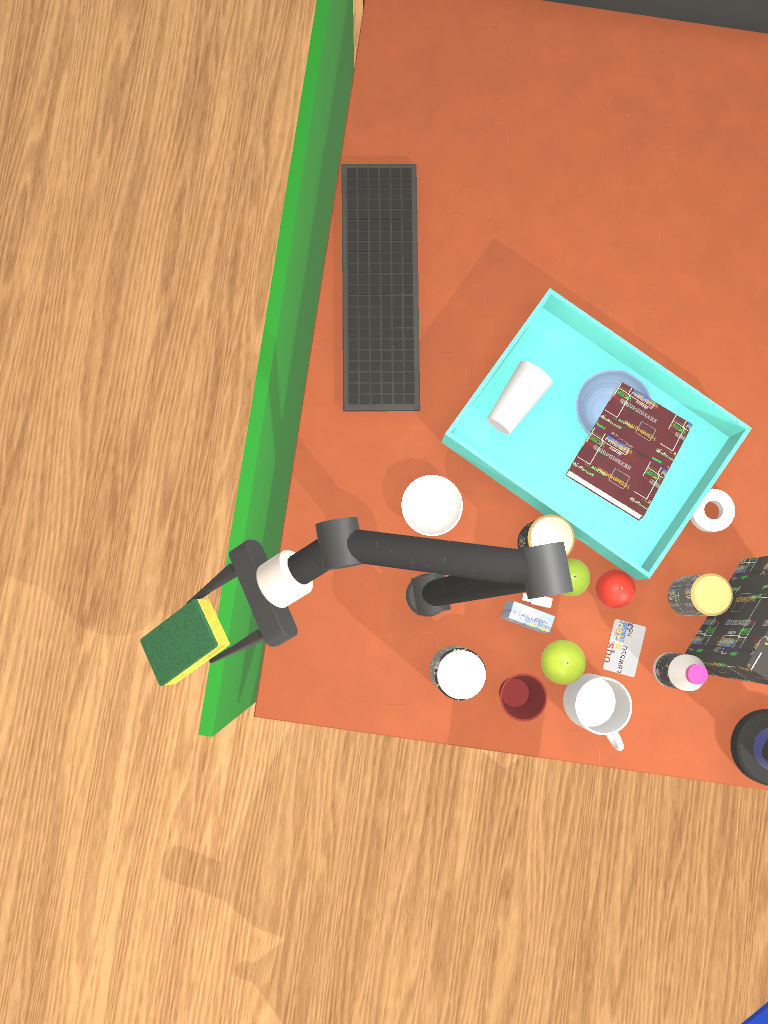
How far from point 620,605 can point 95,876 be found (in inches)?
59.37

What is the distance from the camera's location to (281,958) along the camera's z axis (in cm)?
228.9

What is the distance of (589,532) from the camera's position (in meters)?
1.52

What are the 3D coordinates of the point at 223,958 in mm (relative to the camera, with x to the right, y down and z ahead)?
(-385, 1072, 2286)

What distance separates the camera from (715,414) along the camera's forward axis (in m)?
1.57

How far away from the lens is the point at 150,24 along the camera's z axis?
2.54 meters

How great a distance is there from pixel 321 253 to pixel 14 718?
135.9cm

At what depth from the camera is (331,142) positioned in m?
1.79

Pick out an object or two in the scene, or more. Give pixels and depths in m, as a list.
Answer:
- bowl [432,505]: 1.595 m
- bottle [680,671]: 1.469 m

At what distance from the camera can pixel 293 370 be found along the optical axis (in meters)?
1.70

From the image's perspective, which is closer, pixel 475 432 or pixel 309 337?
pixel 475 432

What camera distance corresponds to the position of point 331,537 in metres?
1.16

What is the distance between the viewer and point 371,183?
164.0 cm

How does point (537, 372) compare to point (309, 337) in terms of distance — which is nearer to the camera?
point (537, 372)

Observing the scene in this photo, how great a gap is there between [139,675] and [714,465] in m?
1.47

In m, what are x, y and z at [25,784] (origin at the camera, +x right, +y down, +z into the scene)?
(-0.874, 0.664, 2.320)

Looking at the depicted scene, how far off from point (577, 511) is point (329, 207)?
32.52 inches

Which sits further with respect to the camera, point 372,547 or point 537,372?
point 537,372
